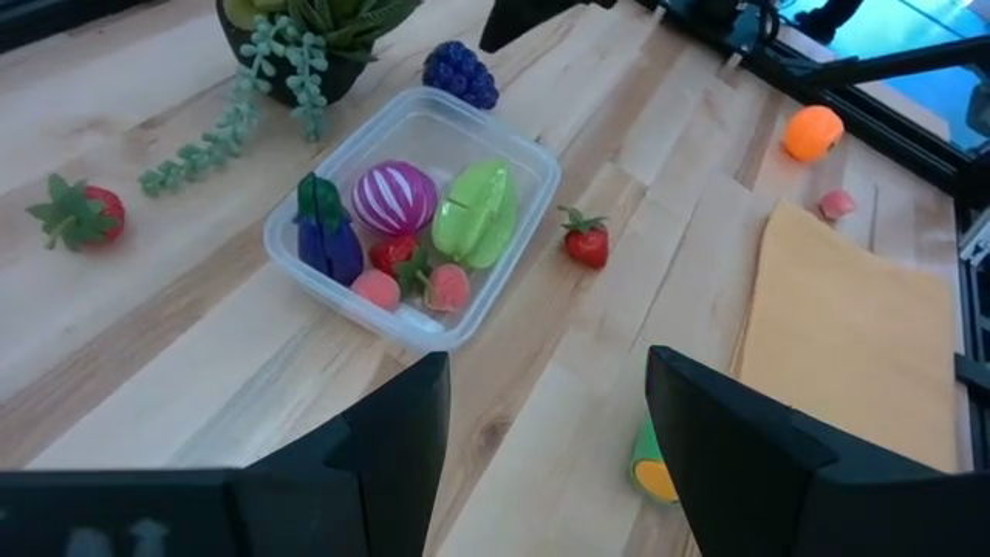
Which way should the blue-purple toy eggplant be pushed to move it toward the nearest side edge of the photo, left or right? left
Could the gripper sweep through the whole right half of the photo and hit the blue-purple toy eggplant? no
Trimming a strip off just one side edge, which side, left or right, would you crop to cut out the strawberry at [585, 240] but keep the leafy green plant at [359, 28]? right
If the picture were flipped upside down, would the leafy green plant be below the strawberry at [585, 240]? yes
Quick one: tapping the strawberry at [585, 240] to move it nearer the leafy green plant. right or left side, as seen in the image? right
